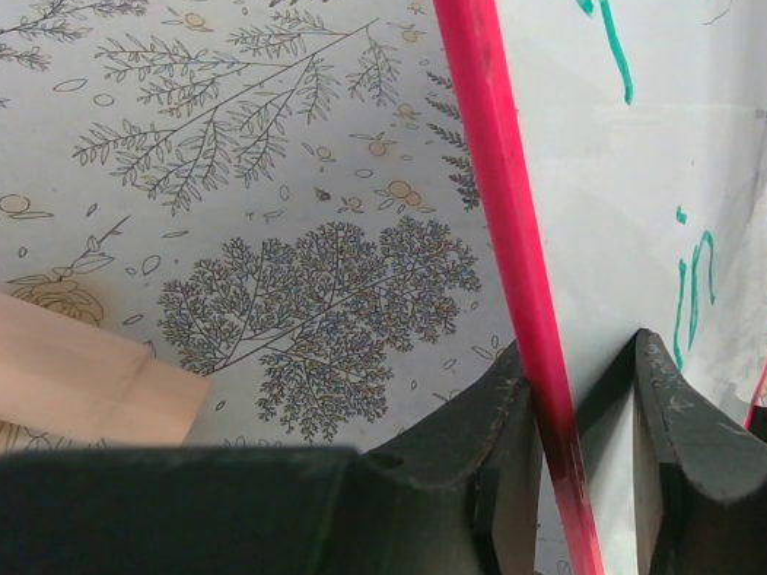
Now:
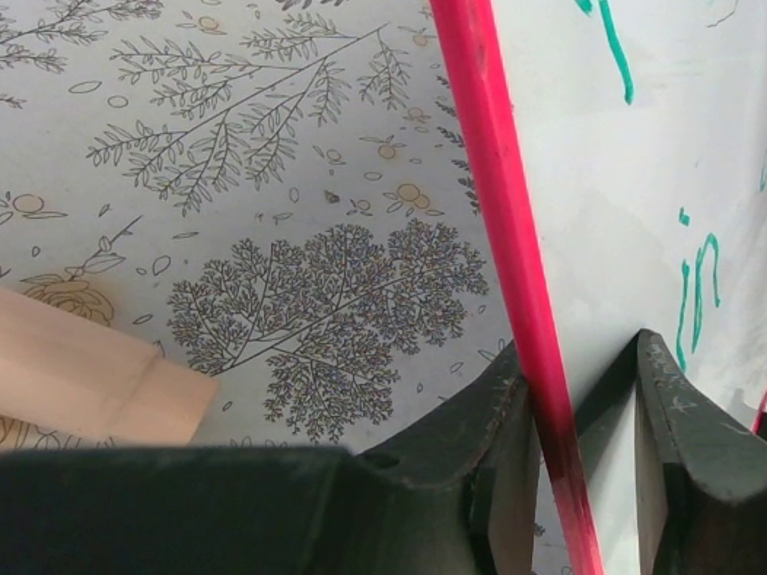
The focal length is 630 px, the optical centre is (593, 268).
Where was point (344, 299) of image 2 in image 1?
[337, 297]
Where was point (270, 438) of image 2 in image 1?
[264, 437]
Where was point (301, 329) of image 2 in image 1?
[293, 327]
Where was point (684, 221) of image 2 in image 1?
[681, 219]
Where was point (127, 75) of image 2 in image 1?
[113, 72]
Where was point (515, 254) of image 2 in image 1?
[511, 250]
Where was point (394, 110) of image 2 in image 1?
[384, 106]
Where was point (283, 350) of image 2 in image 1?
[276, 349]
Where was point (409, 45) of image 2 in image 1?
[398, 42]
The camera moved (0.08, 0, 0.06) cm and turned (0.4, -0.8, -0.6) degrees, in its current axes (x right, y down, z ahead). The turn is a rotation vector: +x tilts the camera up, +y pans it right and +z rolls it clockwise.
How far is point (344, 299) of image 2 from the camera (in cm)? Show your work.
In image 1: (337, 297)
Lens distortion: small
With the camera's turn undone = (337, 297) rotated by (-0.4, 0.8, 0.6) degrees = (347, 299)
Disparity in x = 347 - 344 = 3 px, too small to triangulate
Depth by eye ≈ 26.1 cm
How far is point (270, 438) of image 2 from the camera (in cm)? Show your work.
In image 1: (264, 437)
Lens distortion: small
With the camera's turn undone = (264, 437) rotated by (-0.4, 0.8, 0.6) degrees = (273, 437)
Disparity in x = 273 - 270 = 3 px, too small to triangulate
Depth by eye ≈ 22.2 cm
